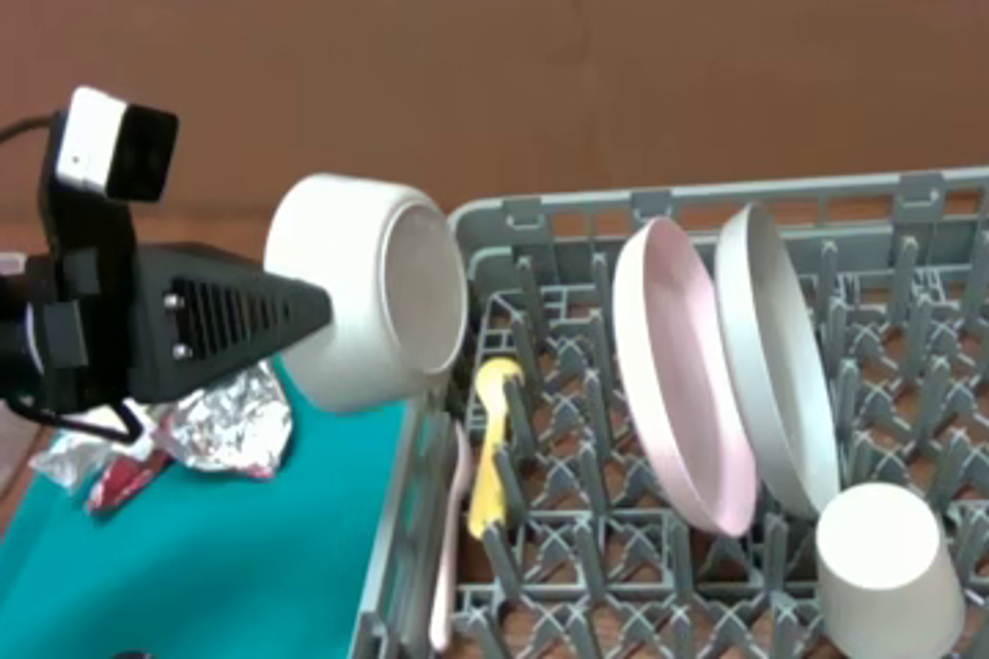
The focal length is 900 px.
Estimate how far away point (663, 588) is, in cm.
53.0
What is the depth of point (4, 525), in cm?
65.9
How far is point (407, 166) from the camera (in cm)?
78.8
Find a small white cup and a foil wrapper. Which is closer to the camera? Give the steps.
Small white cup: at (364, 243), depth ≈ 39.4 cm
Foil wrapper: at (223, 432), depth ≈ 64.2 cm
Comparison: 39.4 < 64.2
Closer to the camera: small white cup
